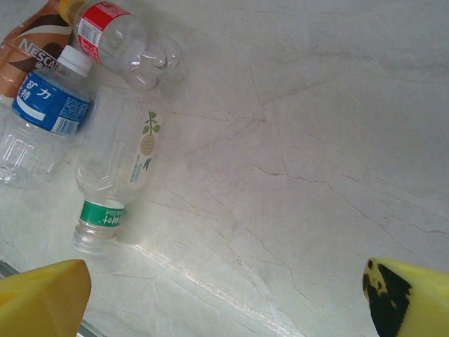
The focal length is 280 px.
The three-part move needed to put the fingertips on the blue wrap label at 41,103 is 7 in left, 0 in up and 8 in forward.
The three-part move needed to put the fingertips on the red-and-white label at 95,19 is 5 in left, 3 in up and 9 in forward.
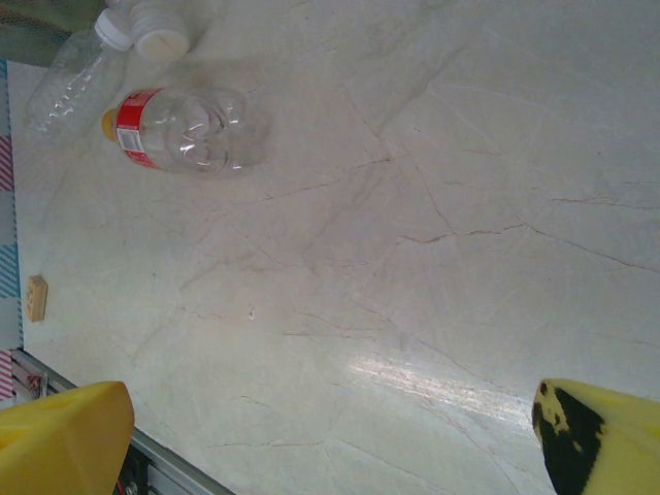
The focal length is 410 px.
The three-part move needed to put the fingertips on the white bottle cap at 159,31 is 5 in left, 3 in up and 10 in forward.
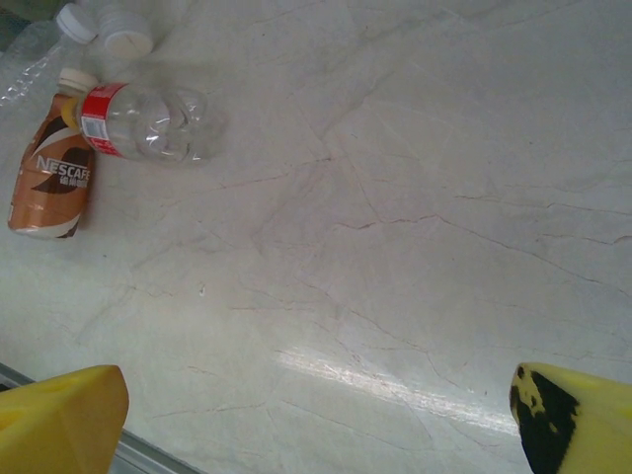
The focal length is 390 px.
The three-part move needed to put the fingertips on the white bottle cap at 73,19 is 9 in left, 4 in up and 14 in forward.
